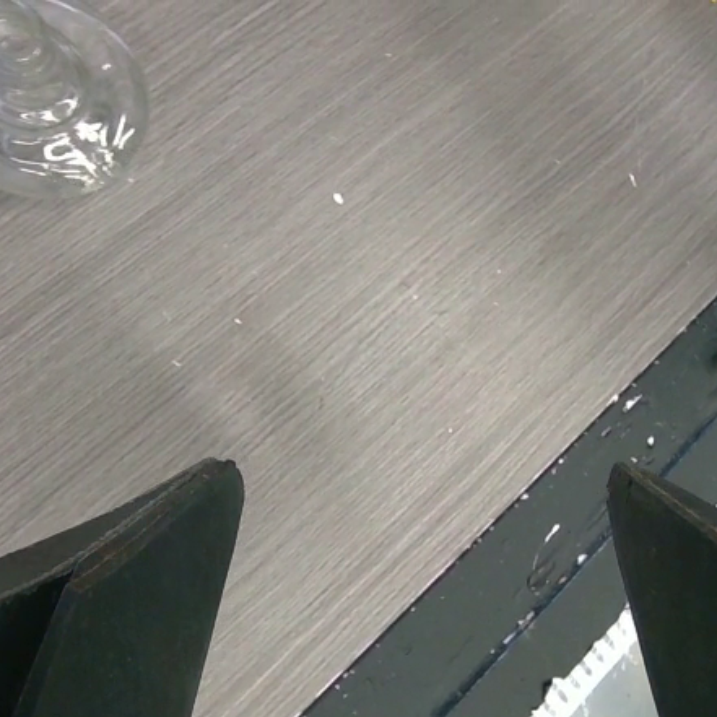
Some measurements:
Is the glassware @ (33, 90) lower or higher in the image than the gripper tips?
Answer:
Higher.
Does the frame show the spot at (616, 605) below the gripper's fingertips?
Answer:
Yes.
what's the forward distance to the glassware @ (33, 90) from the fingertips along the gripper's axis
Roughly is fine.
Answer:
15 cm.
